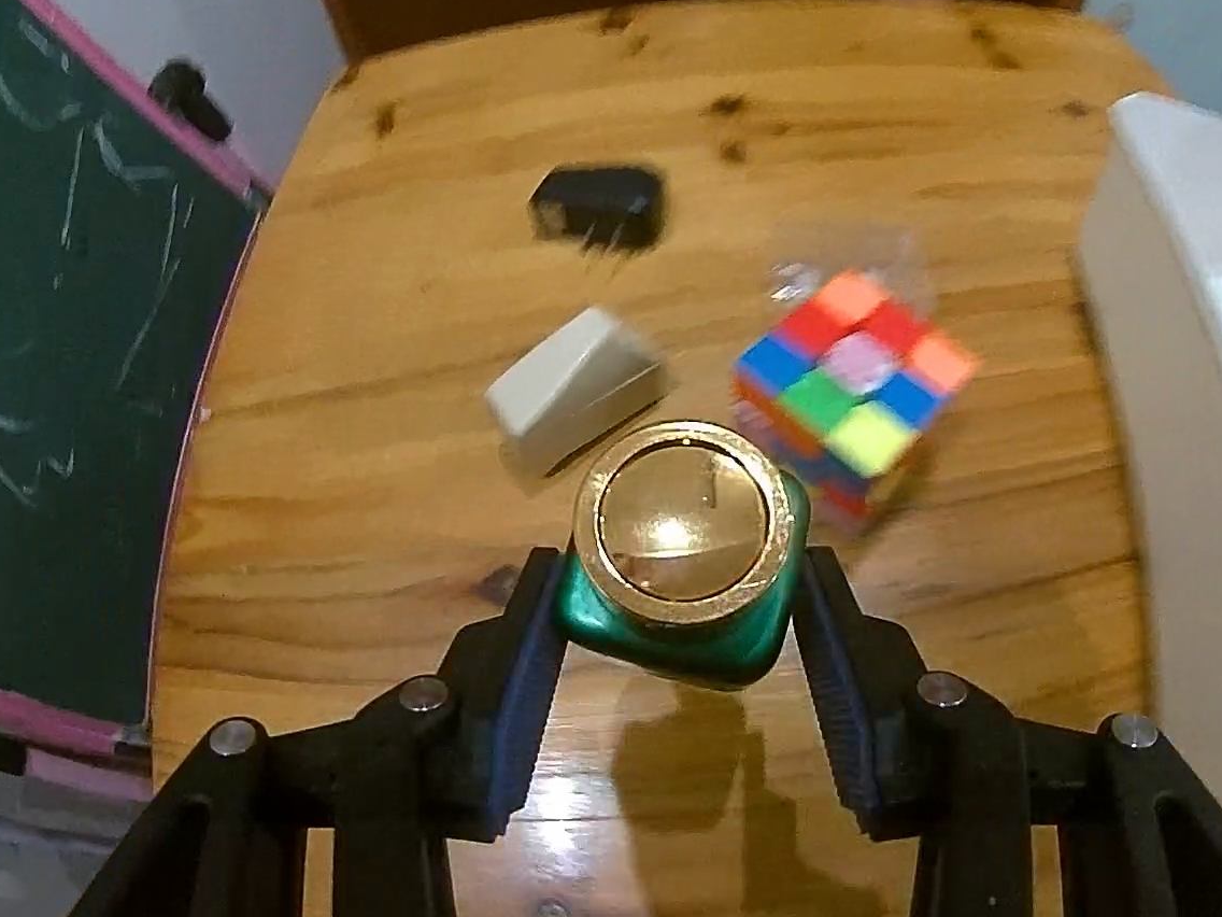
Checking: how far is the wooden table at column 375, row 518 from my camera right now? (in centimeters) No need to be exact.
About 24cm.
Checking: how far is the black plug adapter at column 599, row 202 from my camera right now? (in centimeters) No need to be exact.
About 29cm.
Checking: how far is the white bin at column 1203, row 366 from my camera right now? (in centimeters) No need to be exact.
About 17cm.
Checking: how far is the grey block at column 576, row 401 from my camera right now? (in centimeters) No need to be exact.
About 22cm.
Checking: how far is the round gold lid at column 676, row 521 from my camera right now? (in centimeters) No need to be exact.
About 10cm.
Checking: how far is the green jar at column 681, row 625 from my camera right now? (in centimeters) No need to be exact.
About 9cm.
